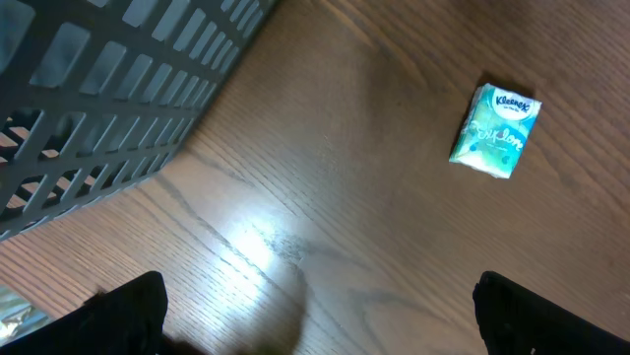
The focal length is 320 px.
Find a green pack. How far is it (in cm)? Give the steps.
Position in the image: (496, 130)
Edge pixels: (480, 170), (511, 92)
Apparent span = sqrt((511 - 480)^2 + (170 - 92)^2) = 84 px
Actual span: about 7.3 cm
Depth = focal length * actual span / apparent span = 320 * 7.3 / 84 = 27.8 cm
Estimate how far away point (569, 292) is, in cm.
32.3
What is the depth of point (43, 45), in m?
0.11
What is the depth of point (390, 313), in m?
0.34
